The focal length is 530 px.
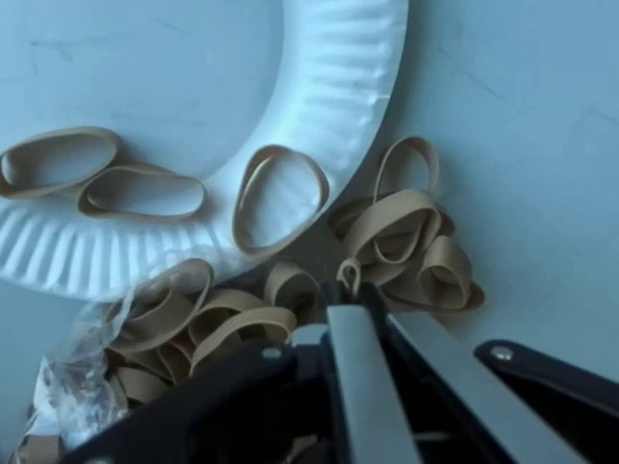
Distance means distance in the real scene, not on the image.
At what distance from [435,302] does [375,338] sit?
12.7 centimetres

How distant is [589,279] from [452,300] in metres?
0.081

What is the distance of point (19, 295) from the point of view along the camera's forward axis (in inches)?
9.78

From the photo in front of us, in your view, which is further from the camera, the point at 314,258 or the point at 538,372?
the point at 314,258

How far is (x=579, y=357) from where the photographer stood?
29.9 cm

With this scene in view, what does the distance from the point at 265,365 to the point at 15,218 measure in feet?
0.541

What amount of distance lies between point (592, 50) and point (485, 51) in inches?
1.69

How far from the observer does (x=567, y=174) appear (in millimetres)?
250

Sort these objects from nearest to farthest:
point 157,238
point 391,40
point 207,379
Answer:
1. point 207,379
2. point 391,40
3. point 157,238

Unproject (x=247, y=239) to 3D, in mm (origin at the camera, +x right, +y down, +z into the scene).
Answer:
(-28, 3, 229)

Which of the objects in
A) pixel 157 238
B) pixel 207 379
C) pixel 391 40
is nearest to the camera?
pixel 207 379

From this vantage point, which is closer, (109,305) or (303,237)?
(109,305)

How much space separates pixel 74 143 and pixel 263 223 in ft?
0.286

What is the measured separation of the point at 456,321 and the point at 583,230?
0.073 metres

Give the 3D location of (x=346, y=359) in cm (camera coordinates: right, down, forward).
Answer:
(0.8, 2.7, 11.1)

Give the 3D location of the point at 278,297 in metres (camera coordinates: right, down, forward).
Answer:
(-0.013, 0.028, 0.223)

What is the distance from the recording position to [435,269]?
0.234 m

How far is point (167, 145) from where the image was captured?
222 mm

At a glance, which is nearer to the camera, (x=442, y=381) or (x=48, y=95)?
(x=442, y=381)

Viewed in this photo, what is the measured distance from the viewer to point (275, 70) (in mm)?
214

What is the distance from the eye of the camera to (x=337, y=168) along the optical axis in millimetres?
222

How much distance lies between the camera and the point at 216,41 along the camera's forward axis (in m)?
0.206

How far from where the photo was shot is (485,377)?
0.106 m
